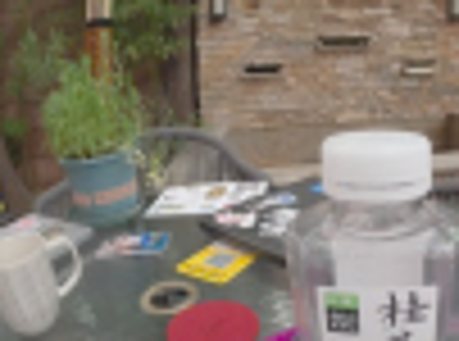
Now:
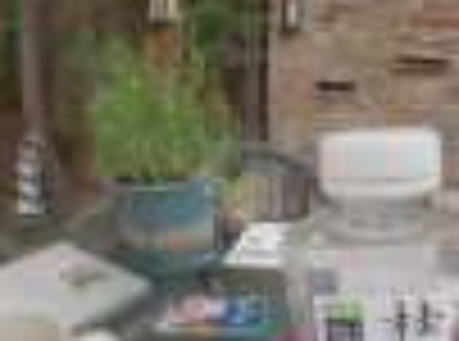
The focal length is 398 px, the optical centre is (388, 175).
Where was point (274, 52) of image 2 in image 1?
[204, 39]
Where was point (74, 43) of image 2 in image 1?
[20, 47]
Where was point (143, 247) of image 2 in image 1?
[88, 206]
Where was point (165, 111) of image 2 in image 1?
[100, 106]
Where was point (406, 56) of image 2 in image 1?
[329, 37]
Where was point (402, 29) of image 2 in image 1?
[324, 11]
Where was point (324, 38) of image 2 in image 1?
[251, 24]
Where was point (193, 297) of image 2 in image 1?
[122, 236]
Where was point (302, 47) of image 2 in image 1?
[229, 34]
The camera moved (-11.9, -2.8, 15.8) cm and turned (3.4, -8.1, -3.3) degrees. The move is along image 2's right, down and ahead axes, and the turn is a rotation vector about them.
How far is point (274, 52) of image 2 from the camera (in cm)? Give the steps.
In image 1: (204, 39)
Lens distortion: too large to triangulate
Depth ≈ 286.5 cm
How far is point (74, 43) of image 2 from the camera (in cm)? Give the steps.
In image 1: (20, 47)
Lens distortion: too large to triangulate
Depth ≈ 205.3 cm
